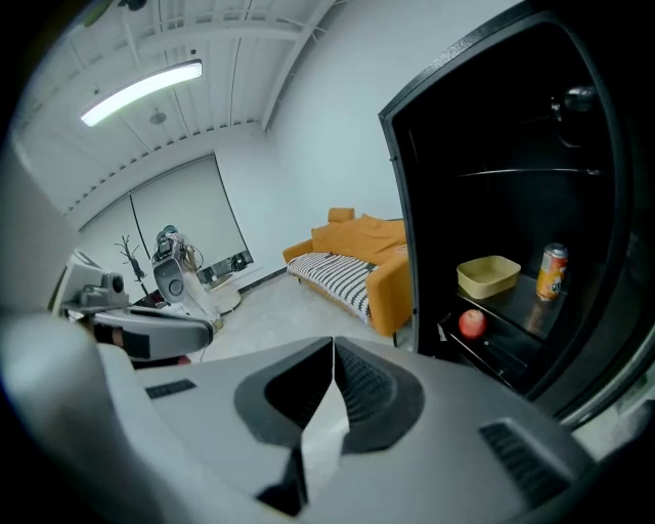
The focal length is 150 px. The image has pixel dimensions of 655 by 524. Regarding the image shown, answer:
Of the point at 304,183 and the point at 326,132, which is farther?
the point at 304,183

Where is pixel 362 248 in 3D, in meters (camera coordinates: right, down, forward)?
(0.264, -0.104, 1.230)

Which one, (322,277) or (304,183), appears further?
(304,183)

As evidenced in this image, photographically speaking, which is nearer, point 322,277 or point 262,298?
point 322,277

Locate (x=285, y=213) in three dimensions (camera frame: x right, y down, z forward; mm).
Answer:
(-833, -883, 2730)

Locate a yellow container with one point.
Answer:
(487,275)

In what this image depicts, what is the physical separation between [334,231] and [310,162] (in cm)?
97.9

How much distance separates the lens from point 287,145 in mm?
2019

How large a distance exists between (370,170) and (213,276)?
2.934 m

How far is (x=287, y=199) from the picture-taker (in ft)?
8.858

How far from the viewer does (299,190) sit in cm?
226.7

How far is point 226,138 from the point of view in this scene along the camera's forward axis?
2.015 metres

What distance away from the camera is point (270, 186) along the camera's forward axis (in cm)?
254.1

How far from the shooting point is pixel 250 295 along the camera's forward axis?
2.350m

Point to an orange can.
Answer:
[551,271]

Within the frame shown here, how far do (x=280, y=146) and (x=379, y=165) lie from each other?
203.3 centimetres

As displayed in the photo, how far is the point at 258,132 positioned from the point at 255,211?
5.109ft

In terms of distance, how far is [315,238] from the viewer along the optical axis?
2.024m

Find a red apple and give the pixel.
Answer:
[470,323]

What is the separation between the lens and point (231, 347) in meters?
1.260
